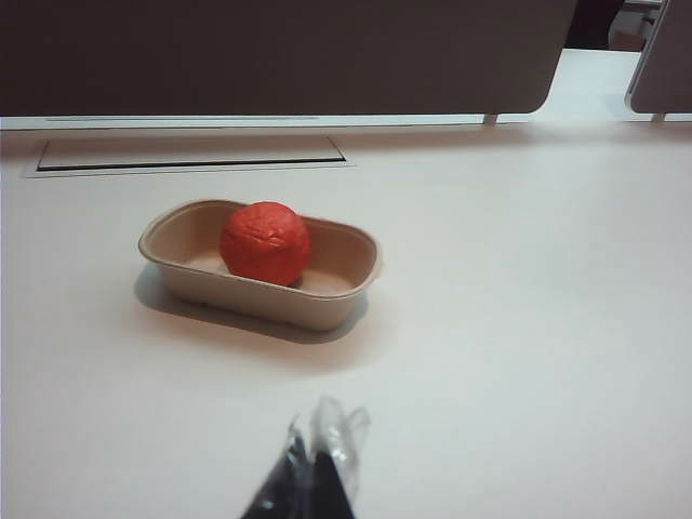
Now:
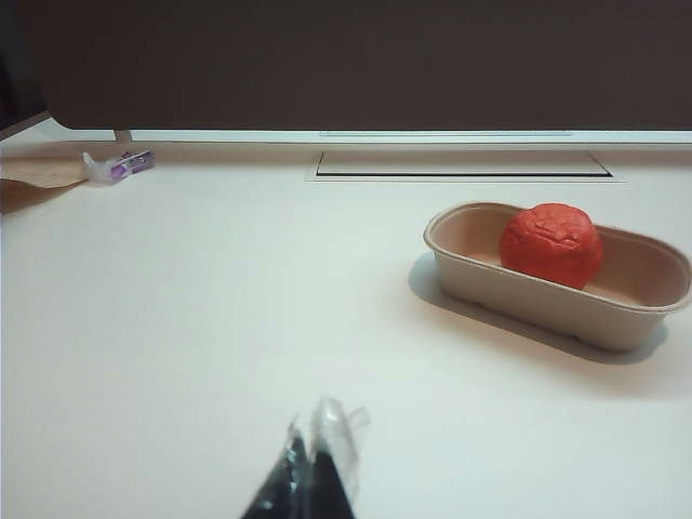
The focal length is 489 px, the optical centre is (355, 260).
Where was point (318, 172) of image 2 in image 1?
[39, 166]
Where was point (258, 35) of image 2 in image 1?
out of view
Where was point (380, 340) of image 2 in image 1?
[94, 361]
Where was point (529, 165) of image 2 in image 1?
[271, 152]
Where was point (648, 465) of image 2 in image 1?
[336, 431]
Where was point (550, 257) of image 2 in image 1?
[261, 255]
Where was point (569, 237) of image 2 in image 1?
[275, 235]
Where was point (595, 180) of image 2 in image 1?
[329, 164]
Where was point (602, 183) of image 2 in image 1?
[336, 168]
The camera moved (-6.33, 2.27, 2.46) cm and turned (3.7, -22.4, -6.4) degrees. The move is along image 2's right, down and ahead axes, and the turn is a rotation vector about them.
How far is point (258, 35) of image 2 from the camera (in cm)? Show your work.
In image 1: out of view, so can't triangulate
Depth by eye ≈ 66.4 cm
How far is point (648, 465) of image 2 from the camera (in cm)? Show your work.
In image 1: (336, 431)
Lens distortion: small
Corrected for the turn = (336, 431) rotated by (-3.7, 22.4, 6.4) degrees = (513, 486)
Parallax in x = 513 - 648 = -135 px
Pixels from centre = 513 - 355 = 158 px
Depth = (focal length * move right - pixels from centre * move ahead) / parallax = (489 * (-6.33) - 158 * 2.46) / (-135) = (-3095.37 - 388.68) / (-135) = -3484.05 / (-135) = 25.8 cm
